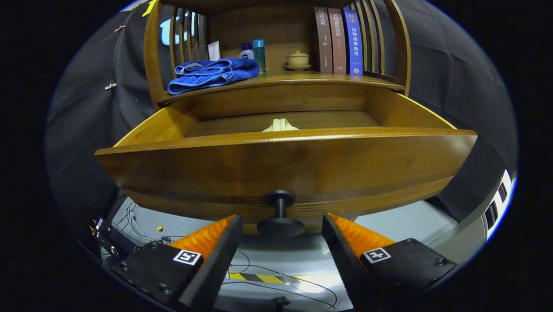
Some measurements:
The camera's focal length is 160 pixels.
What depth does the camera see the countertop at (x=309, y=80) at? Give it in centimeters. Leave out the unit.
25
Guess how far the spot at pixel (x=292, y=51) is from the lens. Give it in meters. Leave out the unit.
0.48
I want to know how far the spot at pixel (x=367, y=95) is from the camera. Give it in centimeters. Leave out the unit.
37
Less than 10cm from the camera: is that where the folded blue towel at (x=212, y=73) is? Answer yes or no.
no
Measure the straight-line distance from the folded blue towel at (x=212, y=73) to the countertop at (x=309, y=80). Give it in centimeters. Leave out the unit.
20
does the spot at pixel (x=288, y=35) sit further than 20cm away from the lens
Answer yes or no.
yes
